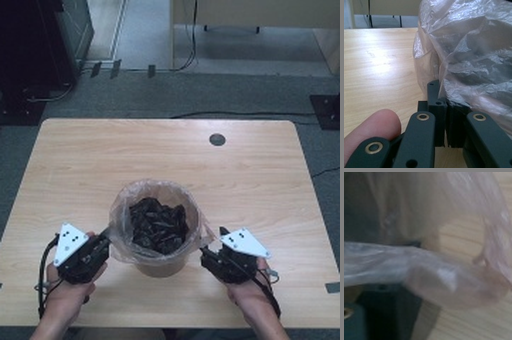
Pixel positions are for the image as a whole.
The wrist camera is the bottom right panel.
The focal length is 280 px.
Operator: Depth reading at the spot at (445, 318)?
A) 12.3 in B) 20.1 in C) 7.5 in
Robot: C)
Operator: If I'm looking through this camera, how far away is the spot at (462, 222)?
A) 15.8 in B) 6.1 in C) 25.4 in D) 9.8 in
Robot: D)
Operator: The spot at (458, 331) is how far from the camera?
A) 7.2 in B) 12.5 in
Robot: A)
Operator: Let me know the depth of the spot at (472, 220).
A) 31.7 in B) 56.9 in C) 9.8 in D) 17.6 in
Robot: C)
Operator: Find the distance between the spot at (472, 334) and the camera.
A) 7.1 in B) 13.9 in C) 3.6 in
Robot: A)
